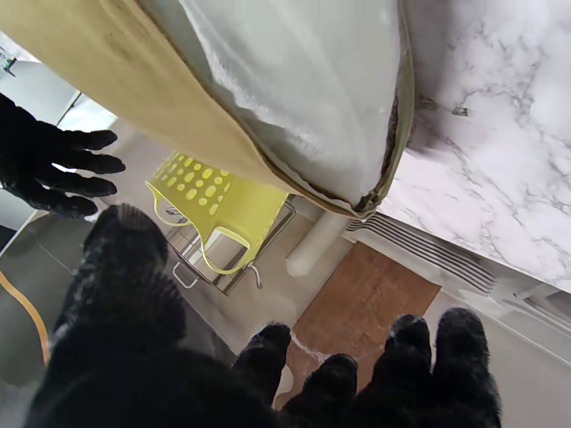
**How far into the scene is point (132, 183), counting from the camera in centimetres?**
93.1 centimetres

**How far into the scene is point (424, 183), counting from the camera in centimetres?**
35.6 centimetres

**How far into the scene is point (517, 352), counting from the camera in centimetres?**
40.9 centimetres

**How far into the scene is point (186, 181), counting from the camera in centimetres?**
46.4 centimetres

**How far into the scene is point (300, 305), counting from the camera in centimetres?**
57.0 centimetres

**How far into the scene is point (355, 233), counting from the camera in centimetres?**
58.0 centimetres

